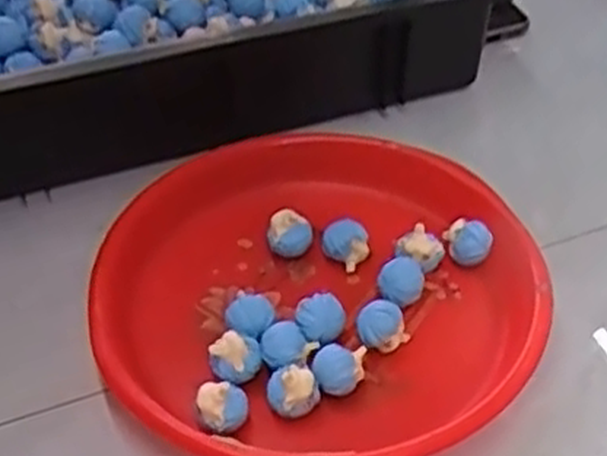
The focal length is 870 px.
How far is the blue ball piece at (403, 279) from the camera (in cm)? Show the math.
Edge pixels: (403, 256), (403, 308)
Physical size ~ 3.1 cm
Size in pixels = 308 - 256 = 52 px
Depth = focal length * physical size / size in pixels = 870 * 3.1 / 52 = 51.9 cm
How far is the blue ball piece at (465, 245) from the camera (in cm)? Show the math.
Edge pixels: (444, 239), (493, 239)
Physical size ~ 3.1 cm
Size in pixels = 493 - 444 = 49 px
Depth = focal length * physical size / size in pixels = 870 * 3.1 / 49 = 55.0 cm
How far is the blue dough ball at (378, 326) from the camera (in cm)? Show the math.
Edge pixels: (382, 298), (382, 353)
Physical size ~ 3.1 cm
Size in pixels = 353 - 298 = 55 px
Depth = focal length * physical size / size in pixels = 870 * 3.1 / 55 = 49.0 cm
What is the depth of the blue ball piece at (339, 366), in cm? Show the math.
Edge pixels: (311, 369), (364, 369)
Physical size ~ 3.0 cm
Size in pixels = 364 - 311 = 53 px
Depth = focal length * physical size / size in pixels = 870 * 3.0 / 53 = 49.2 cm
